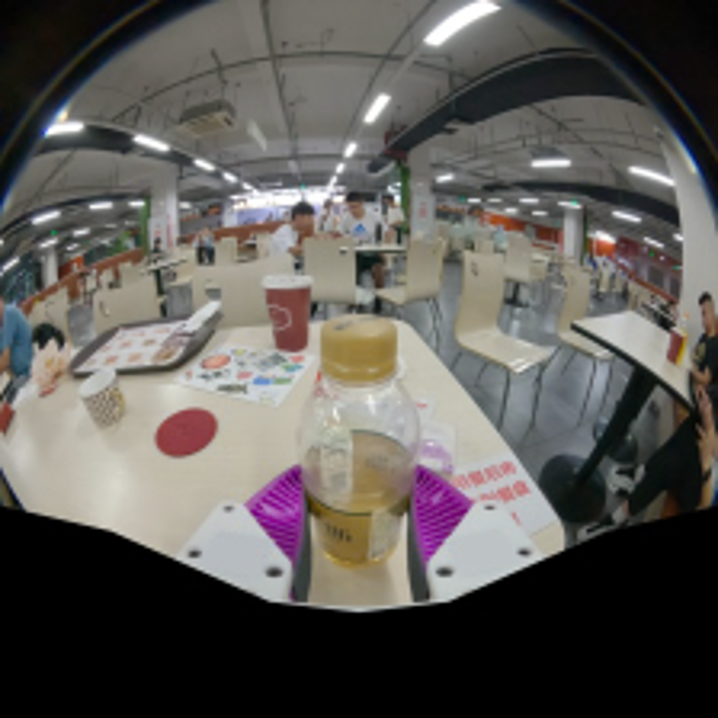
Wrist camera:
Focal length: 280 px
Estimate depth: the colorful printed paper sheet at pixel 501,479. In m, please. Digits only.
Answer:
0.243
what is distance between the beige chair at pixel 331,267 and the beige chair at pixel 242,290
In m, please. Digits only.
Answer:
0.991
